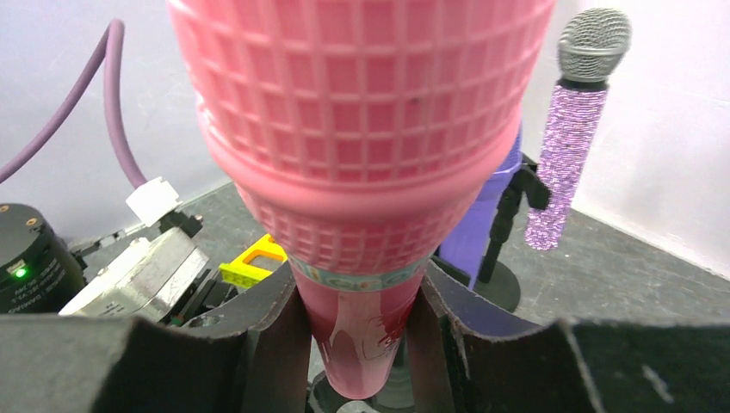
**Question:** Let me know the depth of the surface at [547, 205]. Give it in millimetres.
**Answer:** 375 millimetres.

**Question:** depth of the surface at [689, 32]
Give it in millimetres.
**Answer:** 495 millimetres.

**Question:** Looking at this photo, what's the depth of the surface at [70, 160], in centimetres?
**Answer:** 59.5 centimetres.

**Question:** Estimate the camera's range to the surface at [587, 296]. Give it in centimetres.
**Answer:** 54.1 centimetres.

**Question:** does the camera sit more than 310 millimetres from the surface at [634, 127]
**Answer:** Yes.

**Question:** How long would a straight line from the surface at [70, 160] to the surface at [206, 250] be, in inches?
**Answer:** 10.3 inches.

